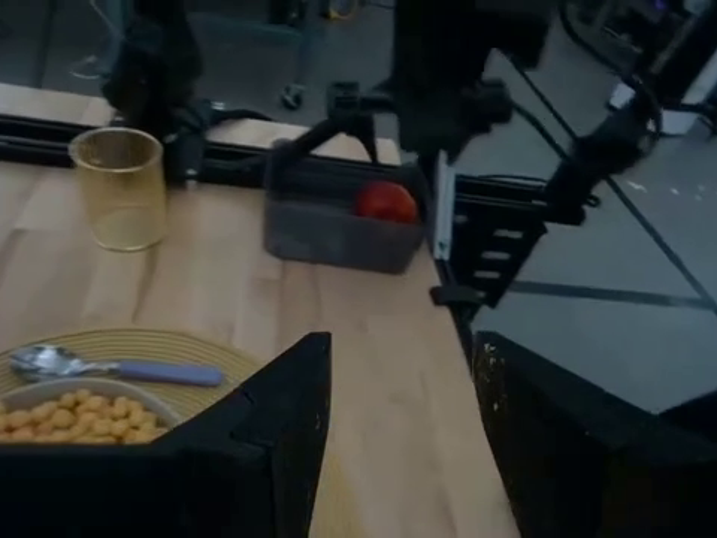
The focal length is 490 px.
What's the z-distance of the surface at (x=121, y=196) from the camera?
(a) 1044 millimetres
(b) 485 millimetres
(b)
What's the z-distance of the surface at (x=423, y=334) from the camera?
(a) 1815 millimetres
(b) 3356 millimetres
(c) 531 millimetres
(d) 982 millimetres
(c)
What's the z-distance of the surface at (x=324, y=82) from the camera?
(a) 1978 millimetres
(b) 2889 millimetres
(b)
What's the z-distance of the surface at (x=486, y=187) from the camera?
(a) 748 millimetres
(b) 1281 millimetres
(a)
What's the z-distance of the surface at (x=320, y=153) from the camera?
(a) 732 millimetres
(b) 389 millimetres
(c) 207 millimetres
(a)
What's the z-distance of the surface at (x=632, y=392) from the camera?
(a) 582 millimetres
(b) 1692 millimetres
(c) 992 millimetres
(b)
